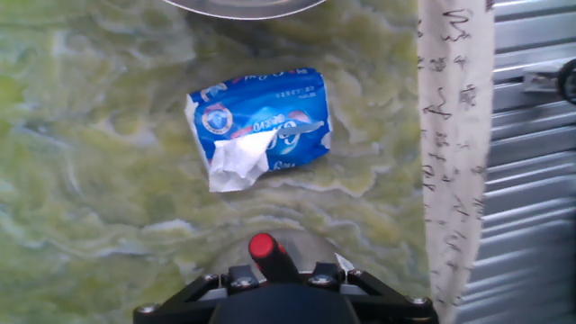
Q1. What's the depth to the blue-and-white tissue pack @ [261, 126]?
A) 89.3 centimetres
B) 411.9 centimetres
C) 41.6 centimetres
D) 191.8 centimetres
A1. C

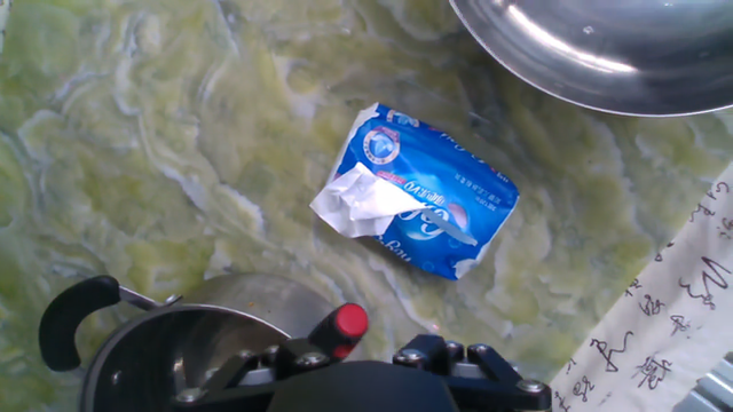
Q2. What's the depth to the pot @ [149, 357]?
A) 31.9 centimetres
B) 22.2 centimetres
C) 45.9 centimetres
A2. C

